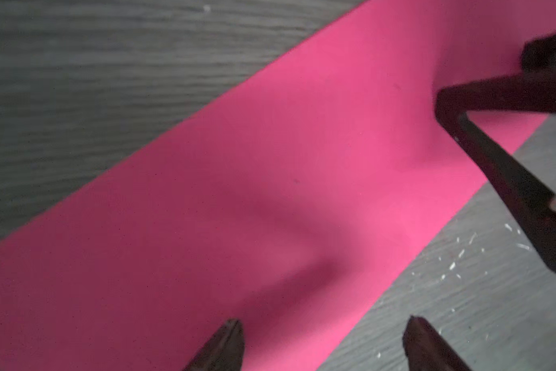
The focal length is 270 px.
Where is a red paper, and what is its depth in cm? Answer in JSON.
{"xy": [268, 215], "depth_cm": 10.0}
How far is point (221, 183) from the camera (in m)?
0.091
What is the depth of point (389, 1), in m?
0.106
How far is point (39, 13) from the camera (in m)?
0.066
